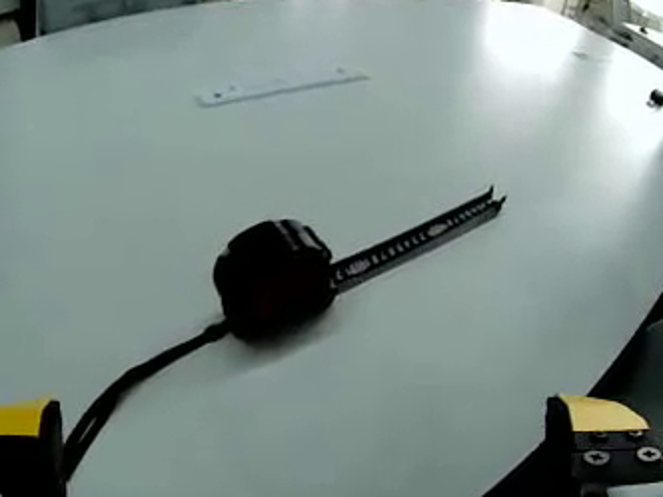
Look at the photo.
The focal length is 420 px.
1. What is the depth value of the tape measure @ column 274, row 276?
approximately 28.8 cm
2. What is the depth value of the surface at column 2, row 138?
approximately 47.5 cm
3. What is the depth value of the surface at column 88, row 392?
approximately 27.2 cm
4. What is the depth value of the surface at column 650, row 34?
approximately 242.9 cm
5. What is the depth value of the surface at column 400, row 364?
approximately 32.5 cm
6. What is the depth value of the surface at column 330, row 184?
approximately 47.3 cm
